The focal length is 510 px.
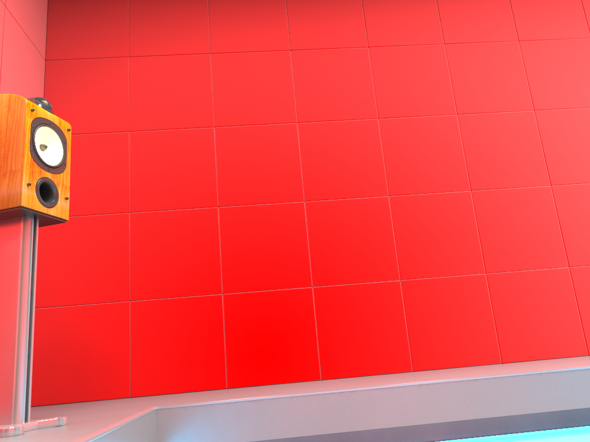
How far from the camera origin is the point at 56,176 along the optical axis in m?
1.69

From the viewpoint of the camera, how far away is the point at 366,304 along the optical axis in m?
2.84

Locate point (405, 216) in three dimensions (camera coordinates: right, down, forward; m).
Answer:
(0.64, -0.03, 2.99)

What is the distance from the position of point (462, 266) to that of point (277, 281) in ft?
3.50

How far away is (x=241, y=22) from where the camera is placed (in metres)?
3.26

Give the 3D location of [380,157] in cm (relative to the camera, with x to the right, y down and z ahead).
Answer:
(51, -38, 307)

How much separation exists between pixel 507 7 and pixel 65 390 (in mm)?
3555

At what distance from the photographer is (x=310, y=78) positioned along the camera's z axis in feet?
10.4

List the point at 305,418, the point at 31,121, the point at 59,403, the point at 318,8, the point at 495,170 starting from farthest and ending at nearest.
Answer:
1. the point at 318,8
2. the point at 495,170
3. the point at 59,403
4. the point at 305,418
5. the point at 31,121

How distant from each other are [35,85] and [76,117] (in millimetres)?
271

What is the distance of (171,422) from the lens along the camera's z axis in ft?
6.19

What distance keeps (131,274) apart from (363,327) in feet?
4.29

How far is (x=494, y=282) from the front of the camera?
9.56ft

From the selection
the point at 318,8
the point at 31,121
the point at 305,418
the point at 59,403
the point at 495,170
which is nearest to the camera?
the point at 31,121

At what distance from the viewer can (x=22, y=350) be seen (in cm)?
150

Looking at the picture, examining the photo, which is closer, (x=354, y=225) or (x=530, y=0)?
(x=354, y=225)

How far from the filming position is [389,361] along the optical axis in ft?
9.08

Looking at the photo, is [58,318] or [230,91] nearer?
[58,318]

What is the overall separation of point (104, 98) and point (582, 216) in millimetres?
2946

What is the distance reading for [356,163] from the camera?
305 centimetres

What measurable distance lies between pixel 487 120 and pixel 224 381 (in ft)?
7.25

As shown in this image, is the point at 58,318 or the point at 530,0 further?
the point at 530,0

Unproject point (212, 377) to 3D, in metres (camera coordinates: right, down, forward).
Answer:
(-0.44, 0.83, 2.69)
